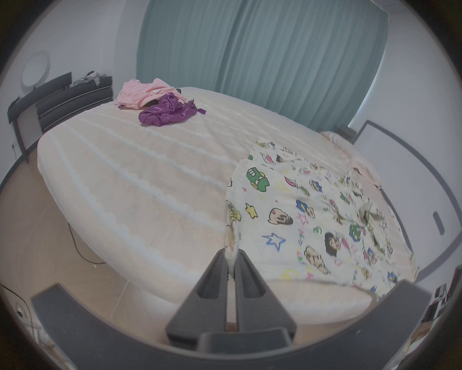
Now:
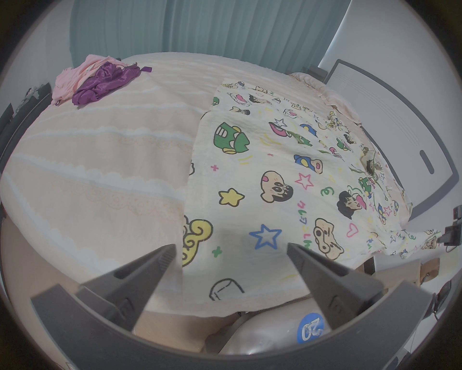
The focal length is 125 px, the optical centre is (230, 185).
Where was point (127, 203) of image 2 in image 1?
[178, 220]
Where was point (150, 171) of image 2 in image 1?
[197, 204]
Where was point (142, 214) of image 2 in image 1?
[187, 229]
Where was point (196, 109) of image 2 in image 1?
[235, 163]
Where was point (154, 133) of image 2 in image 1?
[203, 176]
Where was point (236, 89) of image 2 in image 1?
[268, 148]
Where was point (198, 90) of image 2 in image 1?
[238, 146]
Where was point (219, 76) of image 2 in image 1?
[256, 133]
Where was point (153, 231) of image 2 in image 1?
[192, 242]
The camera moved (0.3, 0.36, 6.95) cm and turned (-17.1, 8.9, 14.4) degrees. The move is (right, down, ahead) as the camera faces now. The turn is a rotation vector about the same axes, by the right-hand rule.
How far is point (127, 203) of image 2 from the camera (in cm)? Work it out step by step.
Match in image 1: (178, 220)
Lens distortion: too large to triangulate
Estimated depth: about 9.2 cm
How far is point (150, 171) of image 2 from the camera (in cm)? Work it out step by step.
Match in image 1: (197, 204)
Lens distortion: too large to triangulate
Estimated depth: about 11.2 cm
